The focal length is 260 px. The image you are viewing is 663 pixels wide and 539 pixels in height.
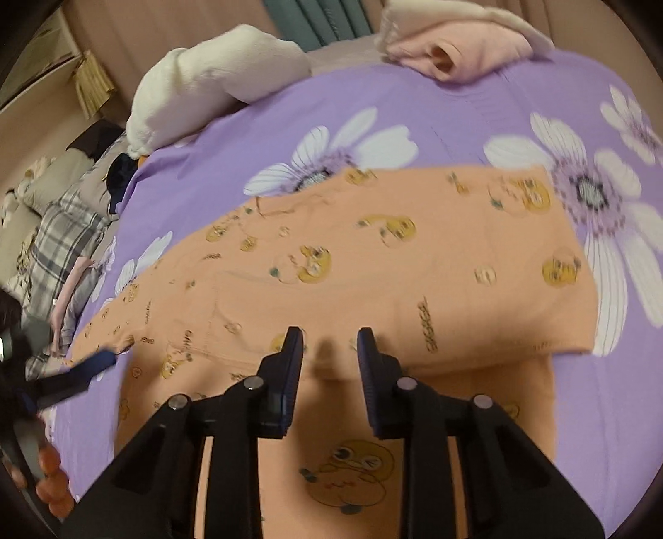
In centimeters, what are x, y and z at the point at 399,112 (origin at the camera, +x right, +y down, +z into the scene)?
(8.5, -20.1, 27.0)

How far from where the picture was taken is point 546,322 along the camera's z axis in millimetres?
92

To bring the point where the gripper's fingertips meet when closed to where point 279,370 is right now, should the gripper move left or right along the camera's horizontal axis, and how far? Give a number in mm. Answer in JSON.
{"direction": "left", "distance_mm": 21}

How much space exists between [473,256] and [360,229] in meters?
0.09

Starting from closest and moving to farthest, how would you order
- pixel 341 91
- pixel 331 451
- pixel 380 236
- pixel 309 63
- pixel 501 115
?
pixel 331 451 < pixel 380 236 < pixel 501 115 < pixel 341 91 < pixel 309 63

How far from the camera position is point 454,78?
232 millimetres

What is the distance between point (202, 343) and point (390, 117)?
32.0 centimetres

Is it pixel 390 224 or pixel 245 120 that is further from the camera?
pixel 245 120

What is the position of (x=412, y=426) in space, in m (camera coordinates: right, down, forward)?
(0.023, 0.044, 0.061)

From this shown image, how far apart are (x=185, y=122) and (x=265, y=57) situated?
22.0 centimetres

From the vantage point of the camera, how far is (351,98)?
1.035 feet

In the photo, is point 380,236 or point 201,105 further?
point 201,105

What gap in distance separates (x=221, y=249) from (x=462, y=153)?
0.27 meters

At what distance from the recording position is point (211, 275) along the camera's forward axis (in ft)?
0.76

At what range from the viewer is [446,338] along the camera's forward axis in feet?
0.39

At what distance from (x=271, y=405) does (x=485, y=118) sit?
326mm

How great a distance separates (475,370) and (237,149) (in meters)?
0.45

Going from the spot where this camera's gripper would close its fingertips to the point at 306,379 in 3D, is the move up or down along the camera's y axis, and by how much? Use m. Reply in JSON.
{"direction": "down", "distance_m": 0.027}

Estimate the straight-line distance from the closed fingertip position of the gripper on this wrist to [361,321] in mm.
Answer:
24

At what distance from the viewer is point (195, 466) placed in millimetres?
50

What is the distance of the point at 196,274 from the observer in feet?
0.79

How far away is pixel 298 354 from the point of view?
0.339 ft

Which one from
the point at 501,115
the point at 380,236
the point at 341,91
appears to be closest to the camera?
the point at 380,236

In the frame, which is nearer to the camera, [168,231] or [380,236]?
[380,236]

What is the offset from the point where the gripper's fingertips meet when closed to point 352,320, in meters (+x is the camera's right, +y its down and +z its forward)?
(0.011, -0.008, 0.018)

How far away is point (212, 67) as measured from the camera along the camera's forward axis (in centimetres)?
27.4

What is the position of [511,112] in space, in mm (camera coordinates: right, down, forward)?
(214, -189, 202)
